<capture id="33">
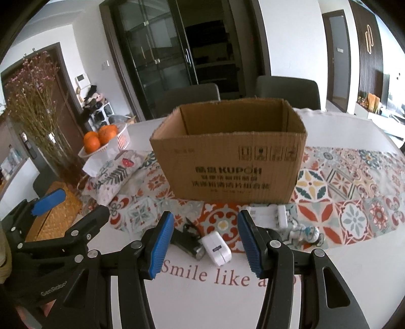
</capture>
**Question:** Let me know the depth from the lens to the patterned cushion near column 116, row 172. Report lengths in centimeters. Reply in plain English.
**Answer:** 38.0 centimeters.

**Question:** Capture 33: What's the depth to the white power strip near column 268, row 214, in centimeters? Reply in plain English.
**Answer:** Estimated at 25.3 centimeters.

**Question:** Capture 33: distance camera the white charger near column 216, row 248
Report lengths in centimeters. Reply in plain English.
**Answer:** Its depth is about 19.6 centimeters.

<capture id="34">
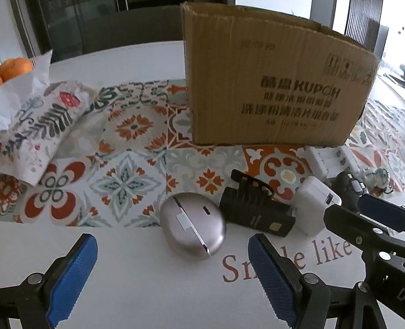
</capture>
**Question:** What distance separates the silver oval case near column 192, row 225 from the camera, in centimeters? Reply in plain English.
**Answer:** About 15.7 centimeters from the camera.

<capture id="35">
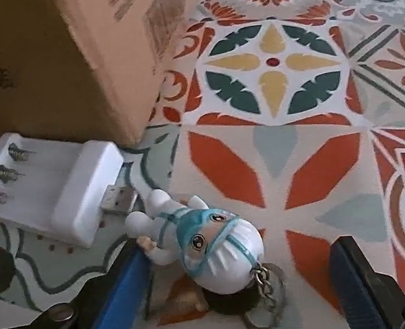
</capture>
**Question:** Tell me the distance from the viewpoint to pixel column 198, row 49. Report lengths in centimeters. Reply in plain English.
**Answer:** Approximately 20.8 centimeters.

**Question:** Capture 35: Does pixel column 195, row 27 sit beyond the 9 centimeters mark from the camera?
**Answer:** yes

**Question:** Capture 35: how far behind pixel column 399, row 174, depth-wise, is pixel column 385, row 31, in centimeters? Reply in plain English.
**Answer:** 6.2 centimeters.

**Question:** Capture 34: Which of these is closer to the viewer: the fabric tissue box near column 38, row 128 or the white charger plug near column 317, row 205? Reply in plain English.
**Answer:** That's the white charger plug.

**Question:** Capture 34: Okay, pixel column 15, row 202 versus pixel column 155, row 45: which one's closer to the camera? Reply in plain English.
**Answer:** The nearer one is pixel column 15, row 202.

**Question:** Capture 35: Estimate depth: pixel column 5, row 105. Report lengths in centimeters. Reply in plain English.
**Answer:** Roughly 15.4 centimeters from the viewpoint.

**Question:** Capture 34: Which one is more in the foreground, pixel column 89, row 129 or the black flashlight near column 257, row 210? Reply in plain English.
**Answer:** The black flashlight near column 257, row 210 is closer to the camera.

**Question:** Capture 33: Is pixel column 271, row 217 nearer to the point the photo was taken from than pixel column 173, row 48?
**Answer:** yes

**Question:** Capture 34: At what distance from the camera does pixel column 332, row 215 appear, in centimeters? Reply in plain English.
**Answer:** Somewhere near 12.2 centimeters.

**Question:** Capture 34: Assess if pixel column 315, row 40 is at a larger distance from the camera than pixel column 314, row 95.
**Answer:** no

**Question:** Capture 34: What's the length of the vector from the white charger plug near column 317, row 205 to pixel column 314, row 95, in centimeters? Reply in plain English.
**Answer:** I get 12.1 centimeters.

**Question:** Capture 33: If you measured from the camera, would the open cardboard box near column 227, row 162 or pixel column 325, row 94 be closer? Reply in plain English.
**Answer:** The open cardboard box near column 227, row 162 is closest.

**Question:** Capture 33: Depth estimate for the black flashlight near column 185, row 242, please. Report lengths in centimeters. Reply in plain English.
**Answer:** I'd estimate 23.0 centimeters.

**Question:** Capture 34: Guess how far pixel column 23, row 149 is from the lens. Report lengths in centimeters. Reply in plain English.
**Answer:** Somewhere near 17.8 centimeters.

